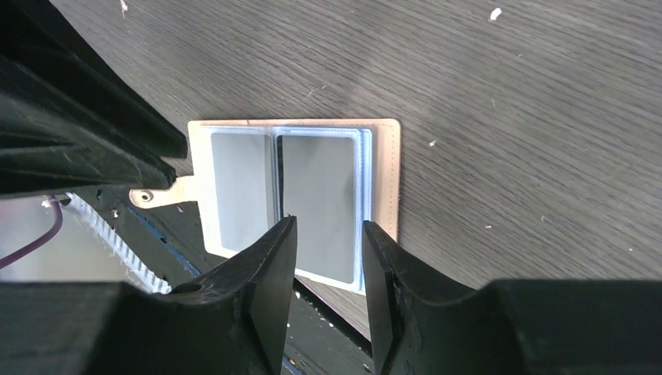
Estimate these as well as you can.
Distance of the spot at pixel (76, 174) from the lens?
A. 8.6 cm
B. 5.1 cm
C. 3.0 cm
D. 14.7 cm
D
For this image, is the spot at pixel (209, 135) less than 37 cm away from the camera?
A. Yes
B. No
A
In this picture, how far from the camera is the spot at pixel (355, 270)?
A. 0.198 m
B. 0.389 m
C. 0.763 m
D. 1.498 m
A
